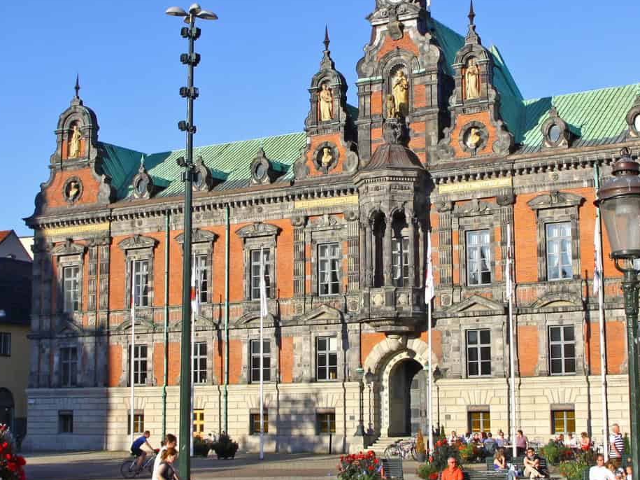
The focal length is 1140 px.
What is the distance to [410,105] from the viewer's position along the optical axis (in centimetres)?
5284

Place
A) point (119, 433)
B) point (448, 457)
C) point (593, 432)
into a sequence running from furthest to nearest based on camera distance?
point (119, 433), point (593, 432), point (448, 457)

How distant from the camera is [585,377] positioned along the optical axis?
46.8 m

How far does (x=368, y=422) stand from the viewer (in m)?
51.3

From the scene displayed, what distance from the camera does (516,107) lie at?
2159 inches

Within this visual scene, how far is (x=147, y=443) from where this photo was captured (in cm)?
3769

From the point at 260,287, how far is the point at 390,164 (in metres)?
9.87

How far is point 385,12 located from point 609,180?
43320mm

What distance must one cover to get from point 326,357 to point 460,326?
710cm

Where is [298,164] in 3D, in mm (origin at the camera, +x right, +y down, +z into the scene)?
(-1050, -3664, 55415)

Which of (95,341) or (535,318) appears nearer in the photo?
(535,318)

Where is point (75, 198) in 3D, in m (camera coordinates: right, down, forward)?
(-13.15, -2.24, 61.41)

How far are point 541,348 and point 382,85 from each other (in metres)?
14.4

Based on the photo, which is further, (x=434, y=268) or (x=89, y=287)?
(x=89, y=287)

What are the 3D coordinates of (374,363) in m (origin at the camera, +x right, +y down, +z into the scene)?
(2.47, 5.59, 51.31)

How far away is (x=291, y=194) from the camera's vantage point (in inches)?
2173

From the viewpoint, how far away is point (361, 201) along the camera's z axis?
5079 centimetres

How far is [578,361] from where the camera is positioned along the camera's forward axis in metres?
47.2

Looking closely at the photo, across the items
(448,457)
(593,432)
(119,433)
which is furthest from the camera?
(119,433)

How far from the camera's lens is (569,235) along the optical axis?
48.3 metres

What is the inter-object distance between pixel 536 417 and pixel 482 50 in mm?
16442

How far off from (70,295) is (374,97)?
65.6ft

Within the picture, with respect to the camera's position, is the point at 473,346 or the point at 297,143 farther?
the point at 297,143
